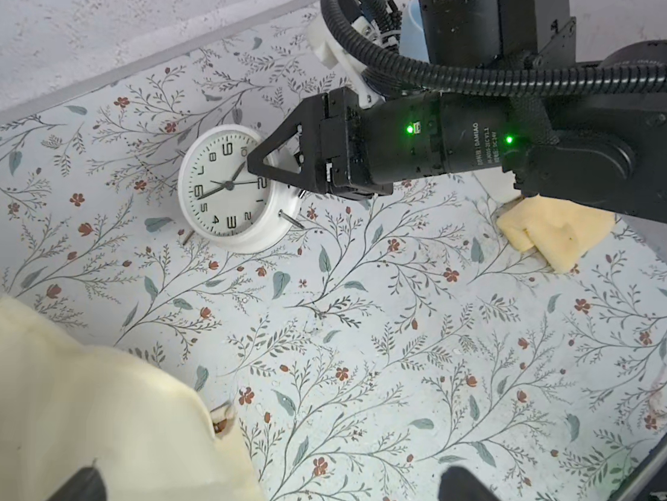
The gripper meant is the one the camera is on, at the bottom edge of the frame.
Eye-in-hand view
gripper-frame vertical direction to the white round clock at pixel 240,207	down
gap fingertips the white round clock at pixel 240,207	299 millimeters
